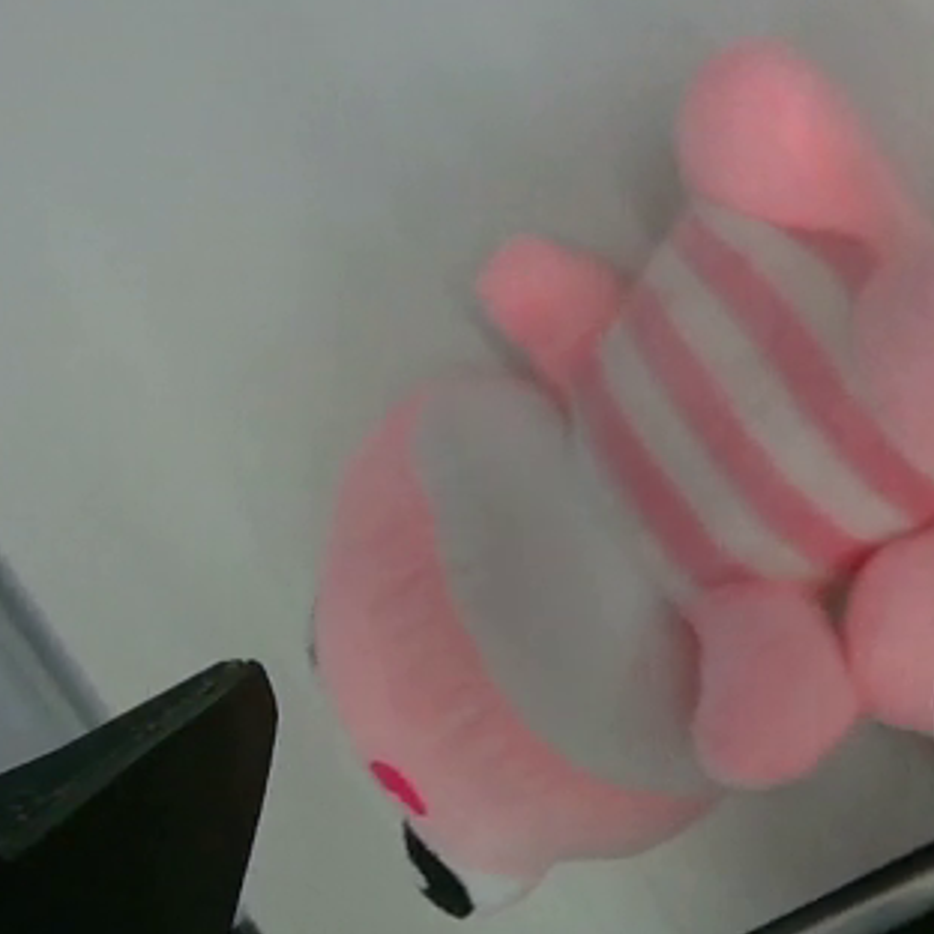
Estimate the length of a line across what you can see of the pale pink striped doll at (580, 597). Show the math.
Physical size ≈ 15.8 cm
Opposite edges: (399, 806), (914, 214)
Apparent size = √((914 − 399)² + (806 − 214)²) = 785 px
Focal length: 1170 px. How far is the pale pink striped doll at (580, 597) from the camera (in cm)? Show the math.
Depth = focal length × physical size ÷ apparent size = 1170 × 15.8 ÷ 785 = 23.5 cm
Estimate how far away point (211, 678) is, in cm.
13.5
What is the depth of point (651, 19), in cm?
27.1
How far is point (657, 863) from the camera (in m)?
0.32
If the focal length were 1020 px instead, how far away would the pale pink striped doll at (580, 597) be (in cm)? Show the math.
Depth = focal length × physical size ÷ apparent size = 1020 × 15.8 ÷ 785 = 20.5 cm
